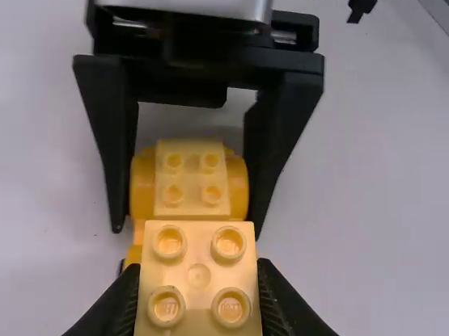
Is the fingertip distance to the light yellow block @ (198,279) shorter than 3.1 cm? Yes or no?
Yes.
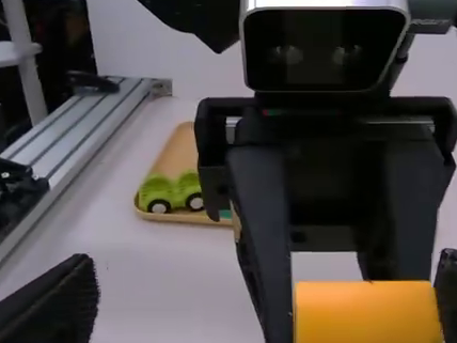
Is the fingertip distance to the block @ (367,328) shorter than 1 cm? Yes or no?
No.
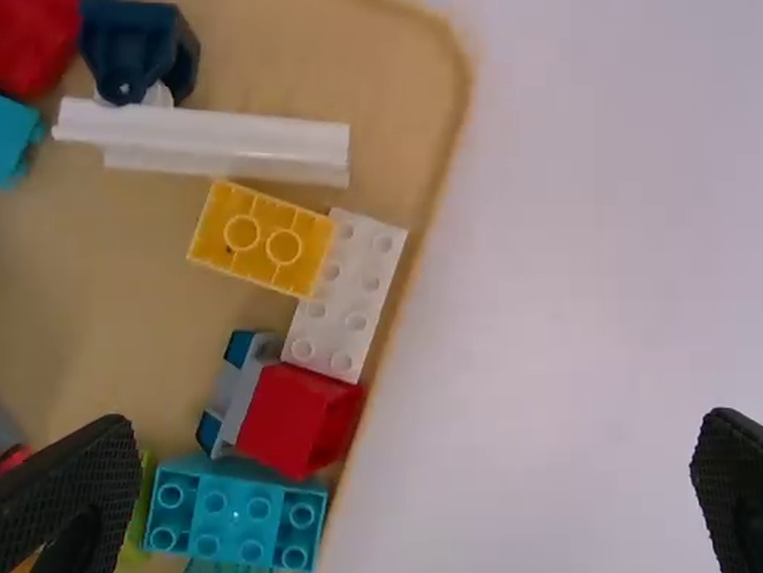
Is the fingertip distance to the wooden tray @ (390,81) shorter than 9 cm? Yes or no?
No.
